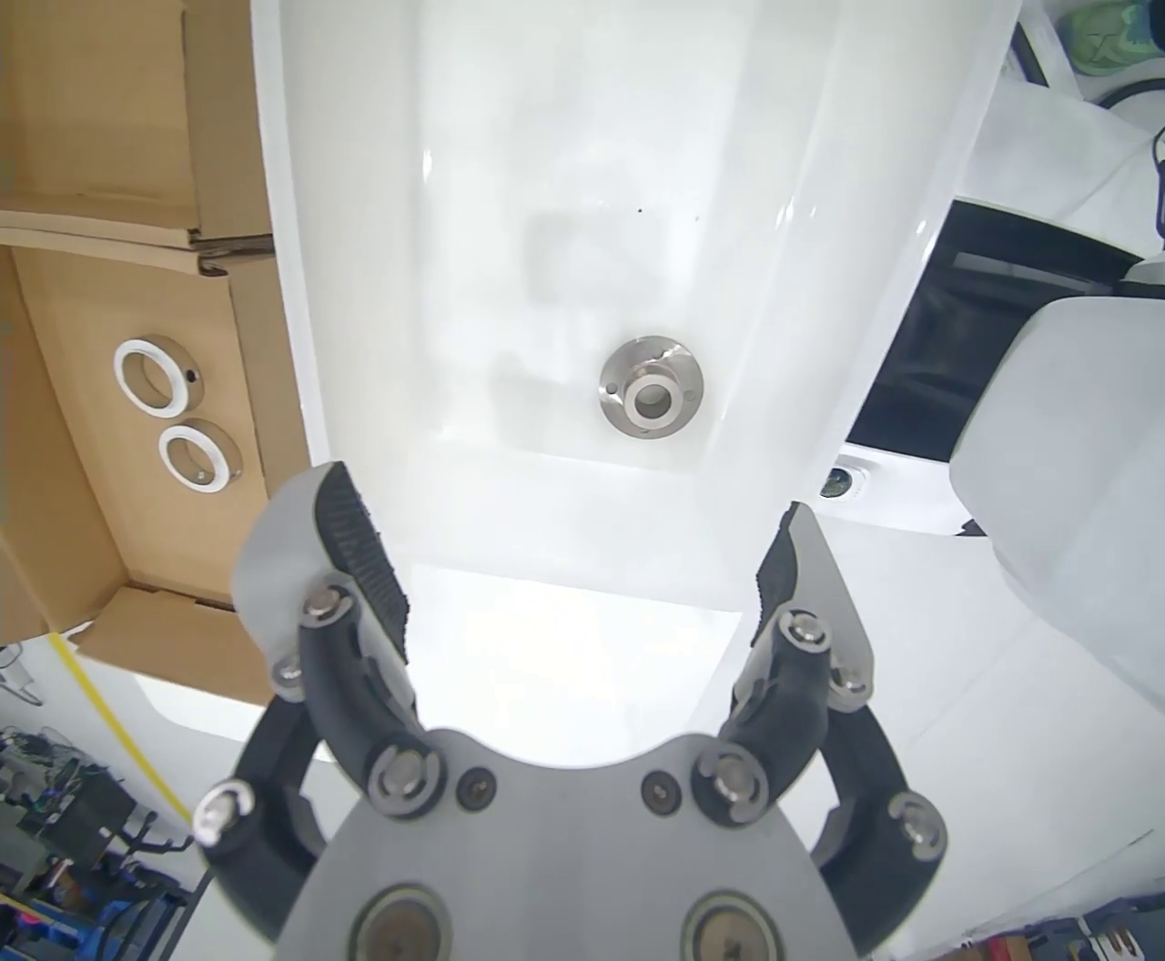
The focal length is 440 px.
**In the robot's view, is the round metal flange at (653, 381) narrower than 0.03 m? (yes/no)**
No

**In the displayed image, does the round metal flange lie down or up relative to the cardboard box at (127, 105)?**
down

**To bring the round metal flange to the cardboard box at (127, 105), is the motion to the right or to the left in the image?**
left

